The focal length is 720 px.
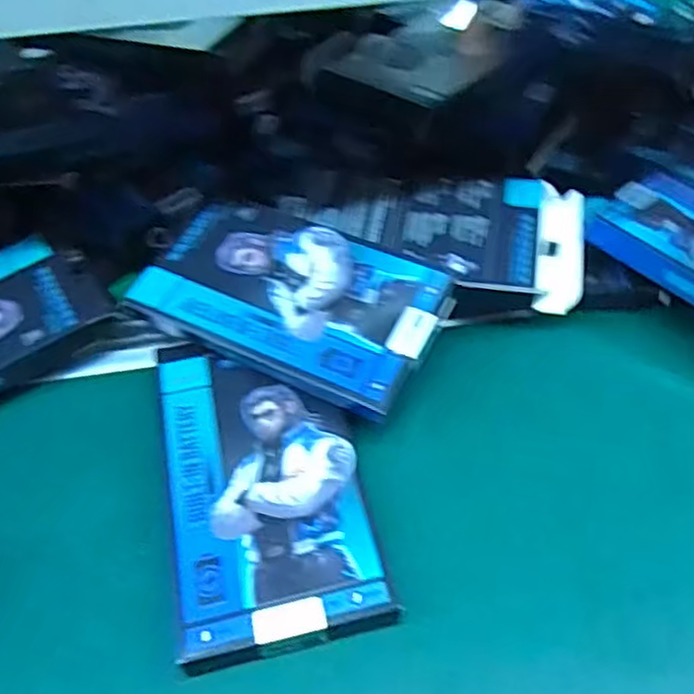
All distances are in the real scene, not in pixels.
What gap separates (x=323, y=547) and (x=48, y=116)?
34.5cm

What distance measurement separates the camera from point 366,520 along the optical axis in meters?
0.335

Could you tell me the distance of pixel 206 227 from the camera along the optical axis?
42.9 cm

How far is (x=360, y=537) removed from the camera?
12.91 inches

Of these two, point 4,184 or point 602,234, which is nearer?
point 602,234

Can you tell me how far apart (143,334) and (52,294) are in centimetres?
5.7

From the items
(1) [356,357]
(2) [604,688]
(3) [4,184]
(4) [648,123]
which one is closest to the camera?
(2) [604,688]

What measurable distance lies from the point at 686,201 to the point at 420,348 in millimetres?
209

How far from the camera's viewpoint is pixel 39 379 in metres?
0.401

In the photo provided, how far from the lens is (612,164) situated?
51.1 cm

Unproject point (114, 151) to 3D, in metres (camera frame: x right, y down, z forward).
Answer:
(-0.157, -0.133, 0.486)

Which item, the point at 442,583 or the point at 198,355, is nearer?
the point at 442,583

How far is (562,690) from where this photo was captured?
0.975ft

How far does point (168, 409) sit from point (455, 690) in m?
0.194

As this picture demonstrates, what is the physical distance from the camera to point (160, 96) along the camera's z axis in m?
0.506

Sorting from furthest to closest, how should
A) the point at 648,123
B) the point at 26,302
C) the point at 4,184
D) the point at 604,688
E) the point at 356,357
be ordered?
the point at 648,123, the point at 4,184, the point at 26,302, the point at 356,357, the point at 604,688

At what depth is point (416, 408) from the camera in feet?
1.266

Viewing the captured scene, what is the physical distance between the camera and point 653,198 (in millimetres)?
446

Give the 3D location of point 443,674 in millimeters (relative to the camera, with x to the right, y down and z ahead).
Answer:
(41, 140, 305)

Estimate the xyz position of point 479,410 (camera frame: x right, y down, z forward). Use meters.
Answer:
(0.073, 0.035, 0.393)

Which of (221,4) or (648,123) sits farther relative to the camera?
(648,123)

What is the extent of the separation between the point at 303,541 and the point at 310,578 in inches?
0.70

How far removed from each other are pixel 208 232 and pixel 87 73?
176mm
